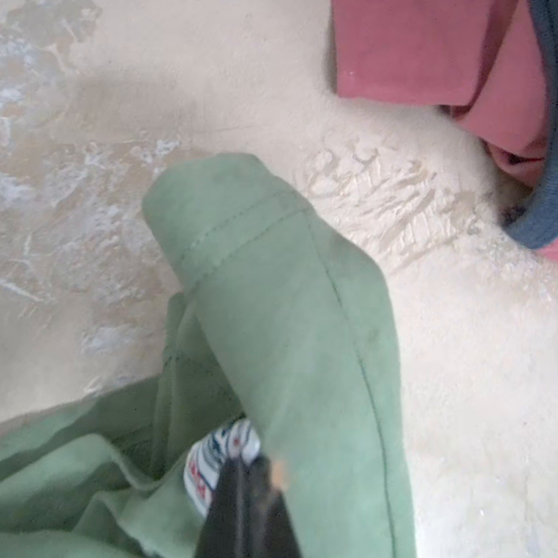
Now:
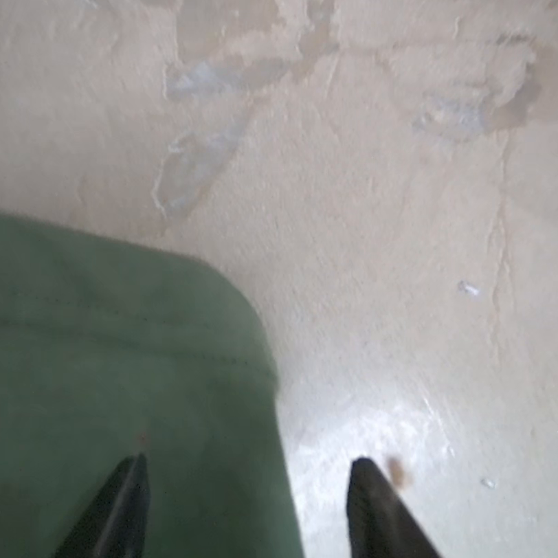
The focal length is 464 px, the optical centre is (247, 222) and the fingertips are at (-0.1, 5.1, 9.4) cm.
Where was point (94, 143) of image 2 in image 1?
[33, 392]
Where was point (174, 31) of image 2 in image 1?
[89, 308]
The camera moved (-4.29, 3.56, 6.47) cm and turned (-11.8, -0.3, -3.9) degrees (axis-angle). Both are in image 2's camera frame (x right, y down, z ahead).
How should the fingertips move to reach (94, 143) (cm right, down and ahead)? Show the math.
Same point in image 1: (33, 392)
Lens distortion: small, but non-square pixels can throw off triangulation
Depth by eye ≈ 11.5 cm
Right of the camera ≈ -3.8 cm
Down from the camera ≈ -1.8 cm
From the fingertips = (right, down, depth) − fingertips = (-3.8, -1.8, 11.5) − (-0.1, 5.1, 9.4) = (-3.7, -6.9, 2.1) cm
Is that point where the fingertips would close? no
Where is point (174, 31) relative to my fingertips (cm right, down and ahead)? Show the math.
Same point in image 1: (89, 308)
Lens distortion: small, but non-square pixels can throw off triangulation
Depth by eye ≈ 11.9 cm
Right of the camera ≈ -1.9 cm
Down from the camera ≈ -4.6 cm
From the fingertips = (right, down, depth) − fingertips = (-1.9, -4.6, 11.9) − (-0.1, 5.1, 9.4) = (-1.8, -9.7, 2.5) cm
Is that point where the fingertips would close? no
